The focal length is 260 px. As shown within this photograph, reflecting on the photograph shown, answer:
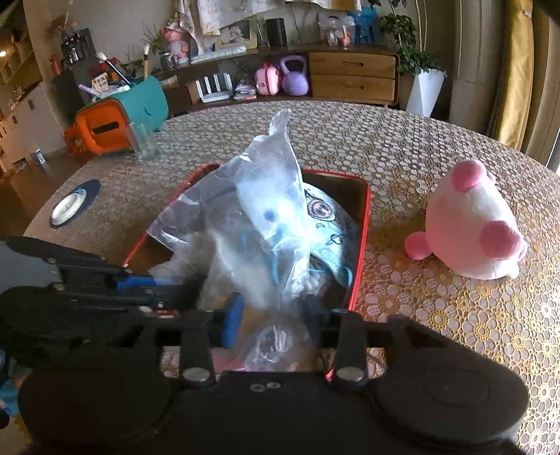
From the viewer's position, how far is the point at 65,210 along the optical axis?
0.384m

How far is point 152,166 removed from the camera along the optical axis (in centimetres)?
43.3

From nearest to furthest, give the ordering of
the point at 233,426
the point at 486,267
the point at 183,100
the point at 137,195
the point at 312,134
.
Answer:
the point at 233,426
the point at 486,267
the point at 137,195
the point at 312,134
the point at 183,100

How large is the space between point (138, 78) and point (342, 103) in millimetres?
468

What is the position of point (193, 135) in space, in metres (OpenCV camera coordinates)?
(-0.169, -0.216, 0.491)

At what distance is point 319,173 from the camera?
0.774ft

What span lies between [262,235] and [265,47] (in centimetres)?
177.3

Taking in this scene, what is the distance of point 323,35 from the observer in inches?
48.22

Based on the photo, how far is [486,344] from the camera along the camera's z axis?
0.157m

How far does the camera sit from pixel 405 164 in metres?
0.333

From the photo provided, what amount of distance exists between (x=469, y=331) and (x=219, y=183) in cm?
24.0

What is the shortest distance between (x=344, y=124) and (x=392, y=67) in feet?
3.710

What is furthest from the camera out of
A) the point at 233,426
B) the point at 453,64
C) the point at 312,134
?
the point at 453,64

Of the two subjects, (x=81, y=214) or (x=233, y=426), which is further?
(x=81, y=214)

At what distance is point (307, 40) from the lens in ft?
4.420

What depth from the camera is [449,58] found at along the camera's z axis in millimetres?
1011

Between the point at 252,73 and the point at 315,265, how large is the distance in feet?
5.709

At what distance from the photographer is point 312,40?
1.336m

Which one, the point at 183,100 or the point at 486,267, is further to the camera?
the point at 183,100

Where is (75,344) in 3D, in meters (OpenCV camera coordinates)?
(-0.081, 0.043, 0.076)

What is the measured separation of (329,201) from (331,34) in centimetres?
150.9

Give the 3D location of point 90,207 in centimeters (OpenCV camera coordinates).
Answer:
(-33.3, -5.9, 38.2)

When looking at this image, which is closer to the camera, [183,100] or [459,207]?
[459,207]
